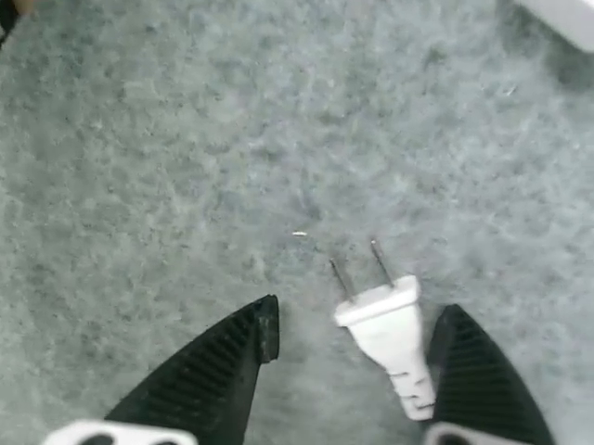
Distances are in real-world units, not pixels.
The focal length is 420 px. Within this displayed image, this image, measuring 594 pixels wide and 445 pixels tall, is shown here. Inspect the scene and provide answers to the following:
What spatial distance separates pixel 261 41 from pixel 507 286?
0.325 ft

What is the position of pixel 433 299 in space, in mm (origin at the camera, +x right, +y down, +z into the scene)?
(38, 23, 125)

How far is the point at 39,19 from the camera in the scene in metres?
0.136

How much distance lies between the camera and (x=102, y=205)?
0.146 metres

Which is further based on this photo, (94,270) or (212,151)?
(94,270)

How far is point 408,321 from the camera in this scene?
0.126 metres

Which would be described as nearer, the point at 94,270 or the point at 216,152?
the point at 216,152

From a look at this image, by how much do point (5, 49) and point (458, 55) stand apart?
147 millimetres

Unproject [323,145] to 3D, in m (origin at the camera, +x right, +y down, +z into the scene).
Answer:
(0.005, -0.023, 0.123)

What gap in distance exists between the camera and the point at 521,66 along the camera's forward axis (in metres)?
0.107

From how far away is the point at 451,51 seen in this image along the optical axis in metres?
0.110

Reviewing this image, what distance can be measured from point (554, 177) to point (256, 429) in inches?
4.99

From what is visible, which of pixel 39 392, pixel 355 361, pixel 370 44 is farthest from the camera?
pixel 39 392

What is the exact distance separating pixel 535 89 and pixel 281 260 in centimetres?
8.5

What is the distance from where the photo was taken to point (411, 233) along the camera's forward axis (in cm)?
12.3

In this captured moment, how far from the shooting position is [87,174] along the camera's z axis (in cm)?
14.5

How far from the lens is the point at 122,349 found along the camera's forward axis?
0.159m
